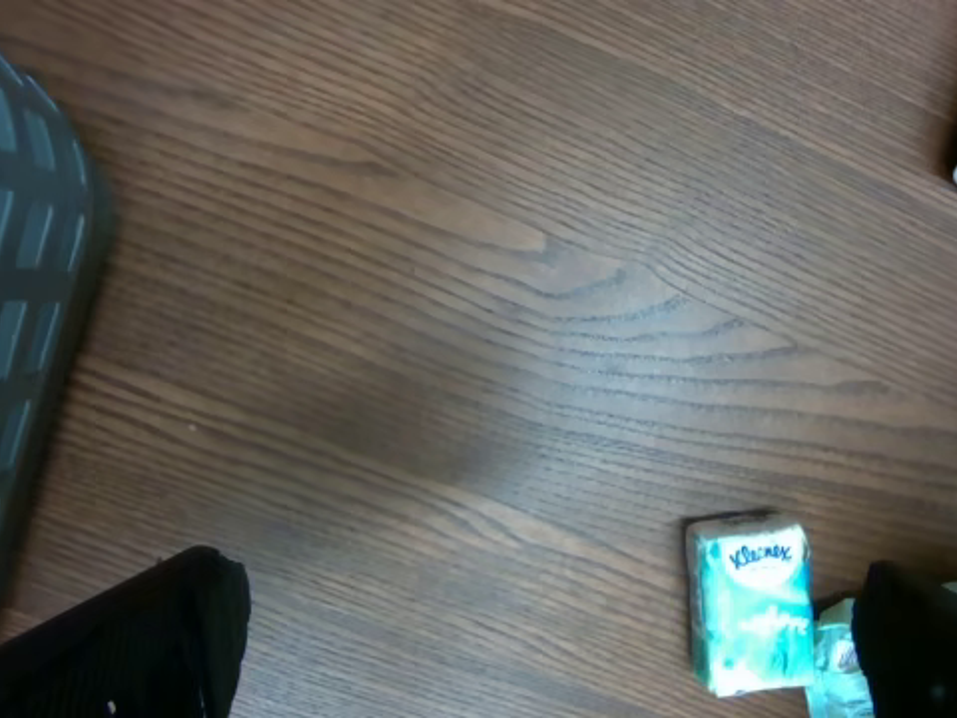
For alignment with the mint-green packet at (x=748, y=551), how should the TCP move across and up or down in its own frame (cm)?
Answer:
9 to the right, 13 down
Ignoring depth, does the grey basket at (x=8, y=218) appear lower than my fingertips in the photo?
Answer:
no
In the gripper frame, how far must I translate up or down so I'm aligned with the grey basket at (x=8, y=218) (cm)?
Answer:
3 up
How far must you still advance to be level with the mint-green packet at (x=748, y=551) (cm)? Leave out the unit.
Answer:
15
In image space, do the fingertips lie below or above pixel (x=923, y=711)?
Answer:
above
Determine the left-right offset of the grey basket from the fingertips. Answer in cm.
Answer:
15 to the left
